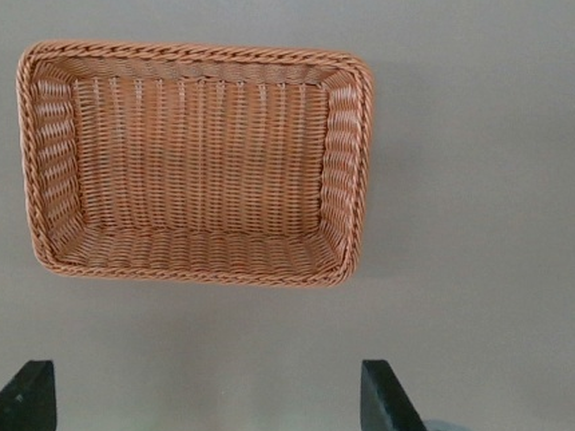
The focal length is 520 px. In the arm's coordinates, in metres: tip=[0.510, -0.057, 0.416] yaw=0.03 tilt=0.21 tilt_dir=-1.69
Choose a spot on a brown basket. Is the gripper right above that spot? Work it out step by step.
Brown basket: at (191, 54)
Going straight down, the gripper lands at: (243, 122)
Offset right in the image ≈ -0.045 m
Offset up in the image ≈ 0.075 m
Image right, in the arm's axes = (cos(yaw), sin(yaw)) = (cos(0.03), sin(0.03)) = (1.000, 0.030)
Image up, in the arm's axes = (-sin(yaw), cos(yaw)) = (-0.030, 1.000)
Move = offset right * image right + offset up * image up = -0.045 * (1.000, 0.030) + 0.075 * (-0.030, 1.000) = (-0.047, 0.074) m
New position = tip + move = (0.510, -0.057) + (-0.047, 0.074) = (0.463, 0.017) m
Distance to move = sqrt((-0.047)^2 + 0.074^2) = 0.088 m
Lined up (within 0.02 m)? 0.088 >= 0.02, so no
